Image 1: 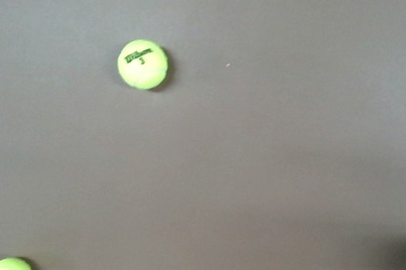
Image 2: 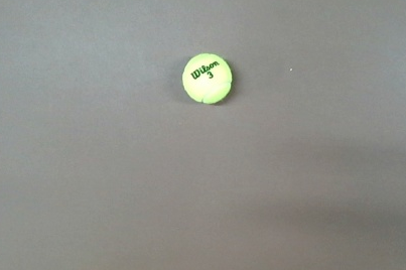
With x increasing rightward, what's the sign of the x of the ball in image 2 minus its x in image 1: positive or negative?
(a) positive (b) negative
a
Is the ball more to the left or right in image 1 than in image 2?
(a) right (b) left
b
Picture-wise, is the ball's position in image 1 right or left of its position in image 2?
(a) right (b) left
b
